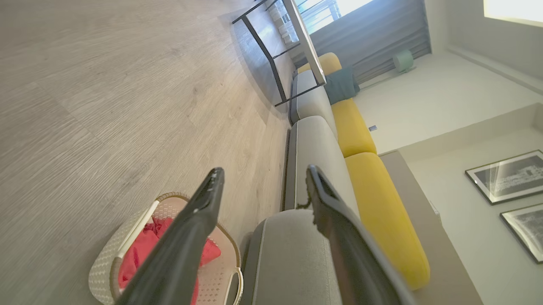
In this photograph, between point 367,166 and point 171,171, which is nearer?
point 171,171

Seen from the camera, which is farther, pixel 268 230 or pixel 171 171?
pixel 268 230

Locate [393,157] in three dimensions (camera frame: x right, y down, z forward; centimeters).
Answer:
(138.2, 13.7, 228.4)

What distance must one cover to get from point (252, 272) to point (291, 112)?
167.3 cm

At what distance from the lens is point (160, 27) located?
826 millimetres

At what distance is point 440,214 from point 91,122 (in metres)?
2.502

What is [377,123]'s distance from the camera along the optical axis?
9.345 ft

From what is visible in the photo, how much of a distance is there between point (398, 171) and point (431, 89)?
61.66 inches

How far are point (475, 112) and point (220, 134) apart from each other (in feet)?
8.975

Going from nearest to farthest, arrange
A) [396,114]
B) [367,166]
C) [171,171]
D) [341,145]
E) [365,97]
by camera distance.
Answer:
[171,171] < [367,166] < [341,145] < [396,114] < [365,97]

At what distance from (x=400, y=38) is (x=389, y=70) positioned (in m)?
0.543

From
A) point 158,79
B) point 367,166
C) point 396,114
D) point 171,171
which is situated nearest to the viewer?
point 171,171

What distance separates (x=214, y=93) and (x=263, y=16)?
2.234 m

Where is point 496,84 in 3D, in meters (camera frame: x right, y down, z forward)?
(2.649, -0.709, 2.275)

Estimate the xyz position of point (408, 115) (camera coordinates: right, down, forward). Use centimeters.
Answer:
(180.4, -39.2, 264.3)

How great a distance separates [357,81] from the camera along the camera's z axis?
12.946 ft

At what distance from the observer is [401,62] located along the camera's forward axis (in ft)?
11.184

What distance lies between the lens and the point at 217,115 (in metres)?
0.969

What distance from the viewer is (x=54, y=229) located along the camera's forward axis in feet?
1.181

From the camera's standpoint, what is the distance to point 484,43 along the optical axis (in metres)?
2.614

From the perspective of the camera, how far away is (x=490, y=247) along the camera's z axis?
1.474 metres

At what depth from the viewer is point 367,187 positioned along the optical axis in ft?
5.729
